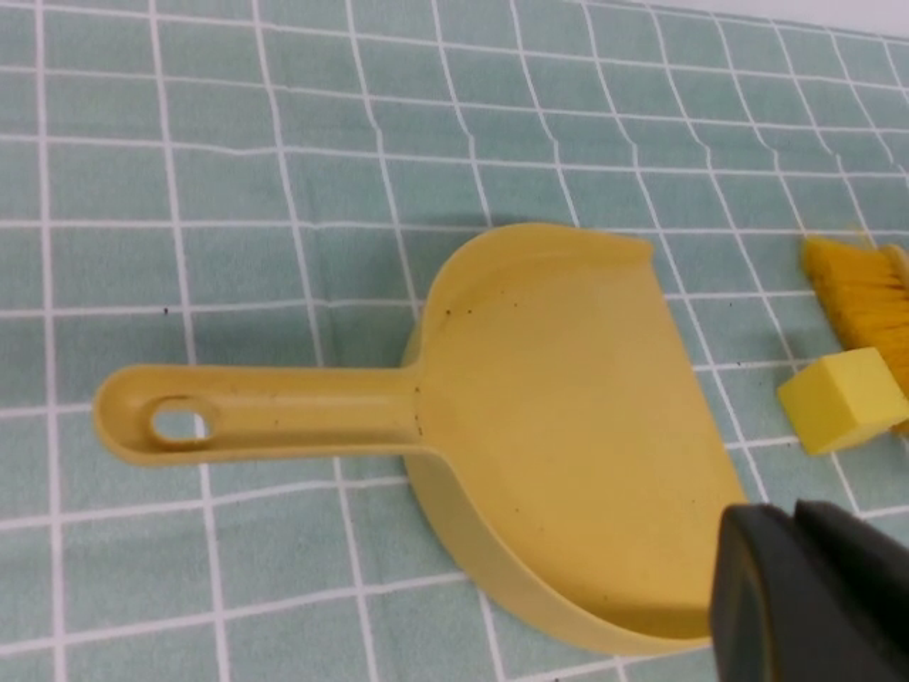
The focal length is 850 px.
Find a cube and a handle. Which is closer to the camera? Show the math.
Cube: at (844, 398), depth ≈ 43.8 cm
Handle: at (263, 412), depth ≈ 29.9 cm
Compare the depths: 29.9 < 43.8
Answer: handle
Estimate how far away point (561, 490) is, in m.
0.39
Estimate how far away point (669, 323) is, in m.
0.47
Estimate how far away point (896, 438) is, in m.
0.49
